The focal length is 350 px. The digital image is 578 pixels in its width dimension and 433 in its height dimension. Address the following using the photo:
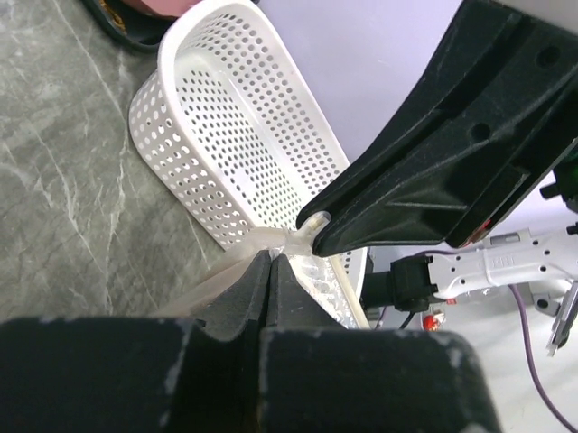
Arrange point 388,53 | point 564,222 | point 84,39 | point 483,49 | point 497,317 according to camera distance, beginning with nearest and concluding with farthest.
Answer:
1. point 483,49
2. point 84,39
3. point 388,53
4. point 564,222
5. point 497,317

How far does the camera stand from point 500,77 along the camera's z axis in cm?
13.5

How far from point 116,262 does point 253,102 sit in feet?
0.925

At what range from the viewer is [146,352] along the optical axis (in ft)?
0.104

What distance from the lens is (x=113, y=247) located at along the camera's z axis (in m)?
0.282

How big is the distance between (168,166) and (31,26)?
0.142 meters

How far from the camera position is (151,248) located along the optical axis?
1.022 ft

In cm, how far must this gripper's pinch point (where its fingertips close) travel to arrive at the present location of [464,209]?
9.6

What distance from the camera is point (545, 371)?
1291mm

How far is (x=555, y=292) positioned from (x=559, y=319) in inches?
4.36

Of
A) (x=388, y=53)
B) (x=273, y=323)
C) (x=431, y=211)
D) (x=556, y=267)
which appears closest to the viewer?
(x=273, y=323)

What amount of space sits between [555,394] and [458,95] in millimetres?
1703

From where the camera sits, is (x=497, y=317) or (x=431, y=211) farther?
(x=497, y=317)

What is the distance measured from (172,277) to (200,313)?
256 millimetres

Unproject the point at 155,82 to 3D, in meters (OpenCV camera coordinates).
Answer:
(-0.104, -0.107, 0.276)

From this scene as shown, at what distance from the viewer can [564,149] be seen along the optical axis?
0.148 meters

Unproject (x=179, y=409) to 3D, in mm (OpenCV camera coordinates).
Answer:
(-11, 19, 35)

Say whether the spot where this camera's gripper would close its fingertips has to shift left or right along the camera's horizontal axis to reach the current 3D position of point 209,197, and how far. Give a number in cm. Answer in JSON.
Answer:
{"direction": "left", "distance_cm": 6.3}

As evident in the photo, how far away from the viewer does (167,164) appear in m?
0.301

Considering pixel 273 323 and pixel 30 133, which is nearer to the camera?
pixel 273 323

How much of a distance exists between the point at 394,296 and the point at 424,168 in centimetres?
49.5

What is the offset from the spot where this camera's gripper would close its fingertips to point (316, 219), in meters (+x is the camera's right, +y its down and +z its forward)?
(0.018, -0.017, 0.002)

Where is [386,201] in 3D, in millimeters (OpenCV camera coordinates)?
(41, -7, 147)

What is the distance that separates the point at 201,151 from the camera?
0.264 m

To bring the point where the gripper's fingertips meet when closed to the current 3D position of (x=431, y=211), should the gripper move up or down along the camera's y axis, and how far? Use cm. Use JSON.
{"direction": "up", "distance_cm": 2.1}

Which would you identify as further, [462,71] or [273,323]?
[462,71]

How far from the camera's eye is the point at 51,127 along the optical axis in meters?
0.262
